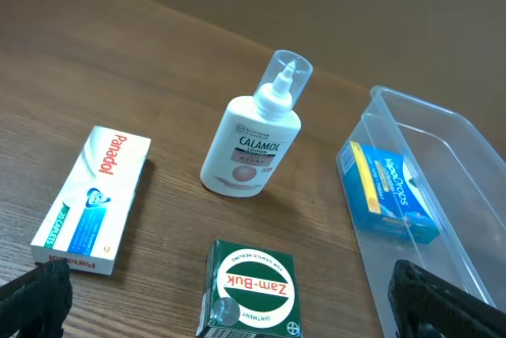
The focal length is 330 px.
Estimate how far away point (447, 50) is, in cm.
54.2
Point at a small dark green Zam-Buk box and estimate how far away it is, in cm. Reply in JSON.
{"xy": [250, 298], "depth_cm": 22.0}
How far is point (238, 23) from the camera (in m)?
0.576
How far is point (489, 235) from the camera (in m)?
0.324
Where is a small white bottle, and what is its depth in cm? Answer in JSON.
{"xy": [259, 127], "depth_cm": 25.1}
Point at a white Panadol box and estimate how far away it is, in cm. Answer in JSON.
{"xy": [79, 236], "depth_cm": 21.3}
